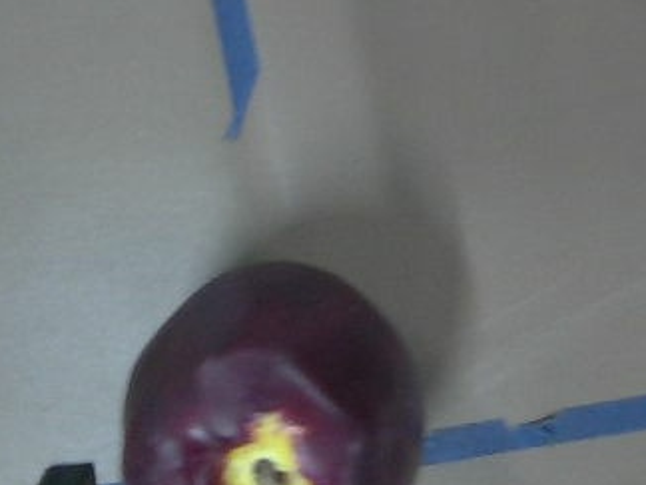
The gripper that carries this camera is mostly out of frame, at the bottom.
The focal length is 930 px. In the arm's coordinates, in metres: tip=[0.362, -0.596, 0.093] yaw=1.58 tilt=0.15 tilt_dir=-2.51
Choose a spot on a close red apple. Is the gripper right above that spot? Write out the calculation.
Close red apple: pixel (272, 408)
Going straight down, the gripper lands at: (377, 404)
Gap right in the image ~ -0.023 m
Gap up in the image ~ 0.001 m
Image right, in the arm's axes = (cos(yaw), sin(yaw)) = (cos(1.58), sin(1.58)) = (-0.009, 1.000)
Image up, in the arm's axes = (-sin(yaw), cos(yaw)) = (-1.000, -0.009)
Move = gap right * image right + gap up * image up = -0.023 * (-0.009, 1.000) + 0.001 * (-1.000, -0.009) = (-0.001, -0.023) m
Target = tip + move = (0.362, -0.596) + (-0.001, -0.023) = (0.361, -0.619) m
Length of the move = sqrt((-0.001)**2 + (-0.023)**2) = 0.023 m
Lined up (within 0.02 m)? 0.023 >= 0.02, so no
